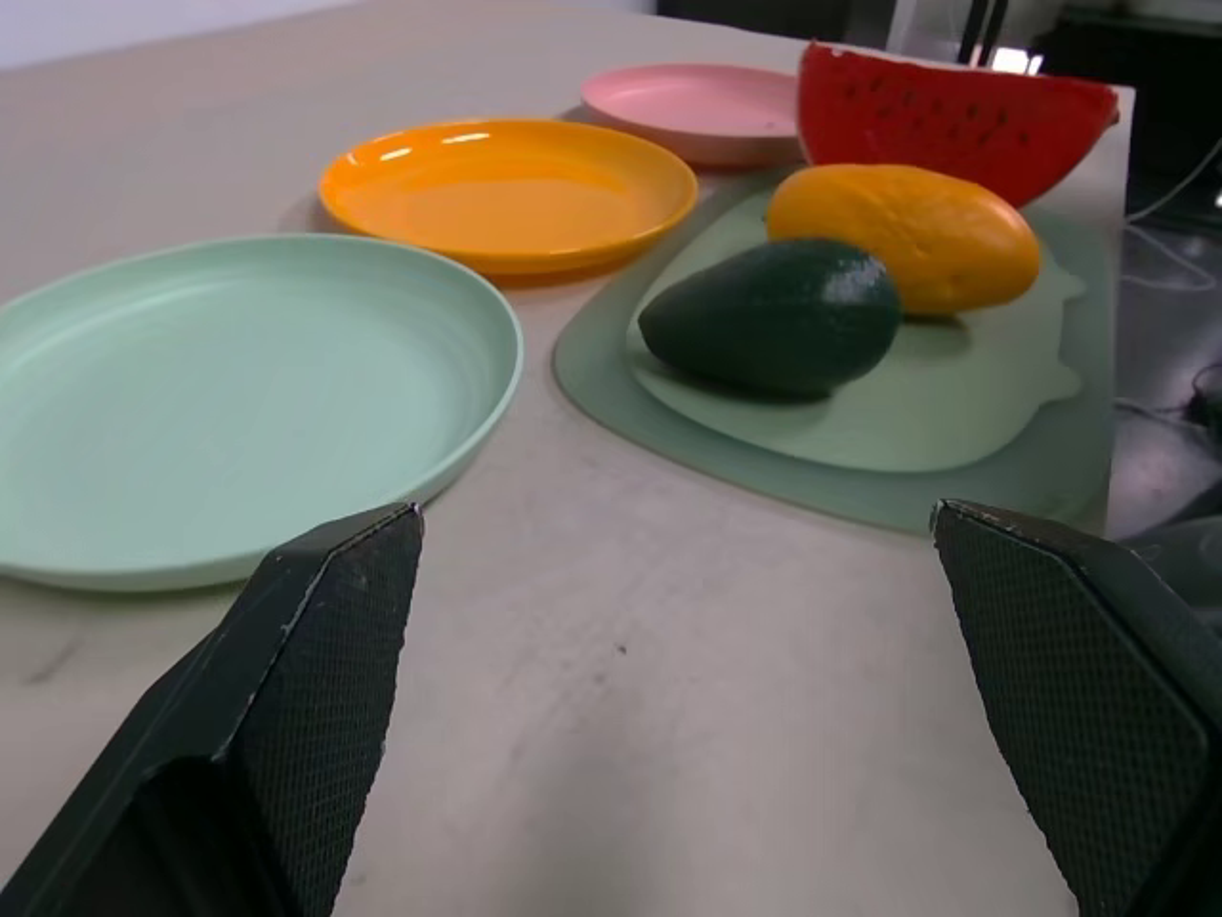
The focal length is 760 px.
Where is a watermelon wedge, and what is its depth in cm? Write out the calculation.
Position in the image: (1007, 132)
Edges: (799, 107), (1090, 148)
Span in pixels = √((1090 - 799)² + (148 - 107)²) = 294 px
True span ≈ 13.9 cm
Distance = focal length · true span / span in pixels = 760 · 13.9 / 294 = 35.9 cm
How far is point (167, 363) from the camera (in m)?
0.271
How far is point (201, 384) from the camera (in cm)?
26.4
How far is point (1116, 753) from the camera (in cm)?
6.5
